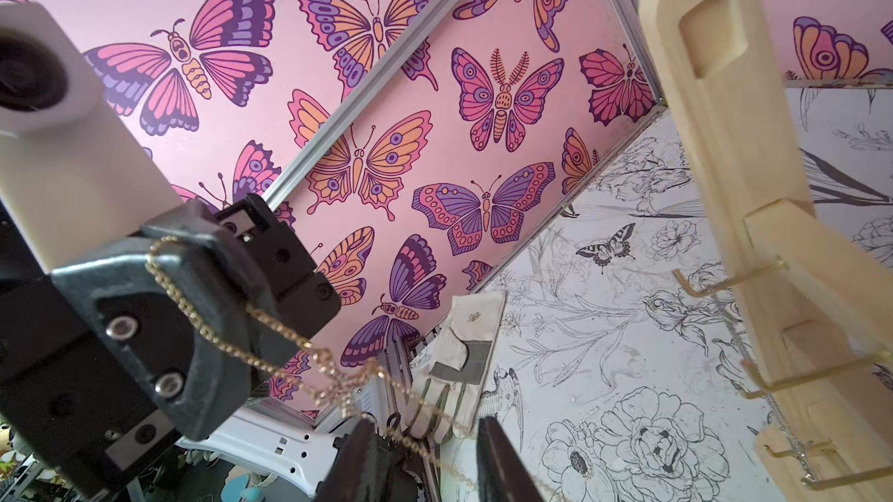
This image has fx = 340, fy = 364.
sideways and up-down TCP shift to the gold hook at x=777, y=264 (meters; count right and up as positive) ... 0.14, 0.02
